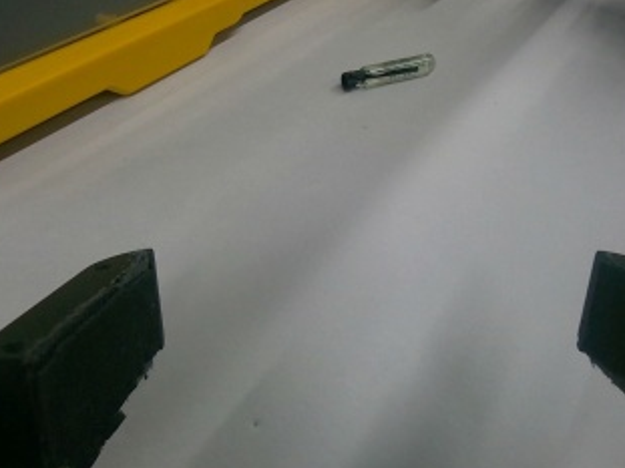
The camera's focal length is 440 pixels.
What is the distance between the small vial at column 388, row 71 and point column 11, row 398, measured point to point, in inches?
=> 8.1 in
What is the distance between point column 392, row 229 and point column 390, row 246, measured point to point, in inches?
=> 0.3 in
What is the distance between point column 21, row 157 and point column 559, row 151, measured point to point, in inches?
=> 9.2 in
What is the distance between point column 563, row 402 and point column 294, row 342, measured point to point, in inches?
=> 3.4 in
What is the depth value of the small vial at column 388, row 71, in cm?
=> 21.8 cm
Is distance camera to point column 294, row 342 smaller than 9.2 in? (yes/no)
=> yes
